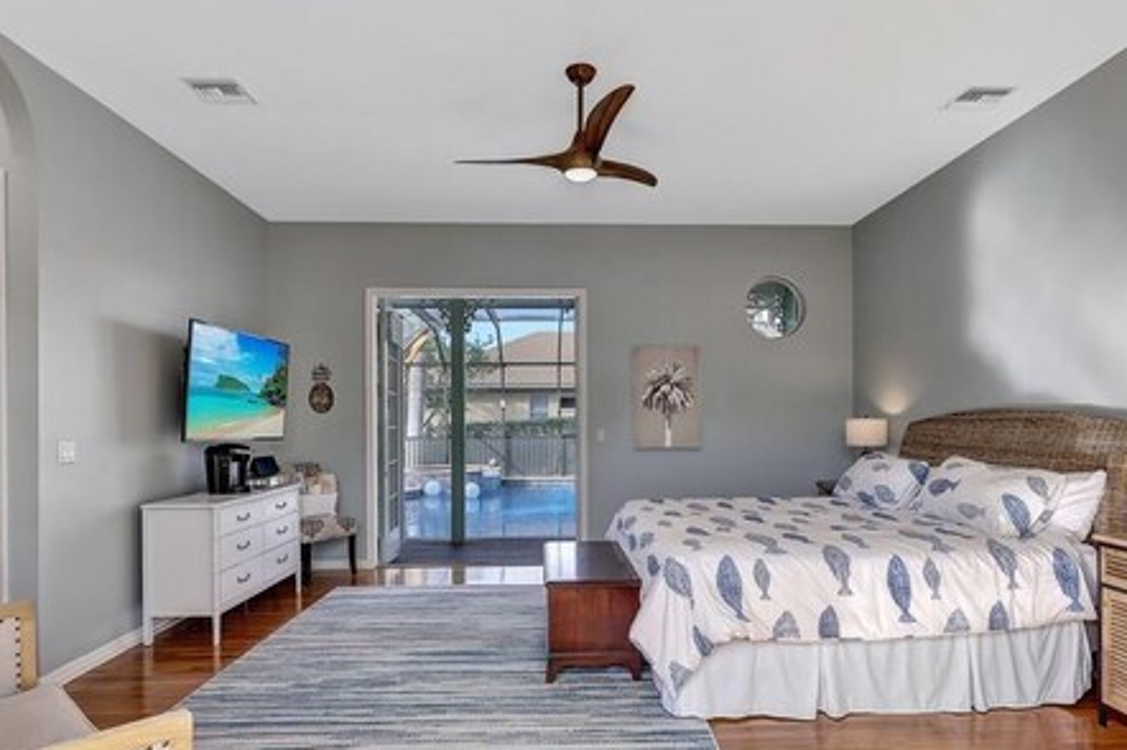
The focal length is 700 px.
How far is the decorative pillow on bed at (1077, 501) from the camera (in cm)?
327.0
